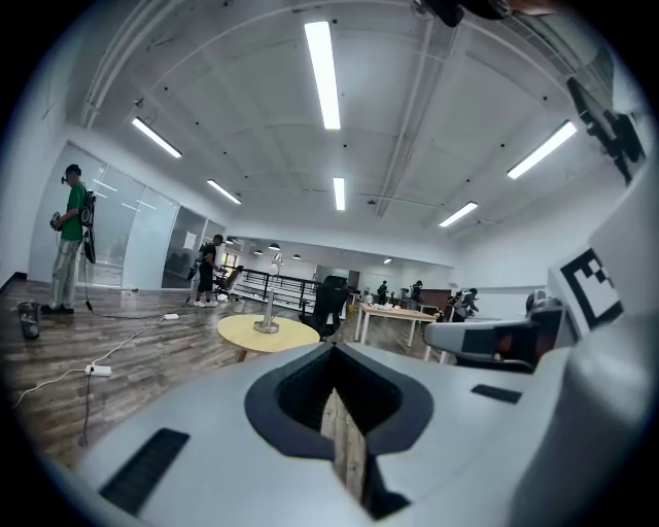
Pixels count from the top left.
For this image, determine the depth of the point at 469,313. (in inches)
Roughly 109.1in
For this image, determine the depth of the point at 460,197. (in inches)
Roughly 116.5in
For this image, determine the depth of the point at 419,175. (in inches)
Roughly 112.7in
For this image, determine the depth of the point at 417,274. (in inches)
Roughly 231.7in
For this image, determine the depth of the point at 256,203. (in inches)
Roughly 205.7in
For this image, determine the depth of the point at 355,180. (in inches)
Roughly 145.1in
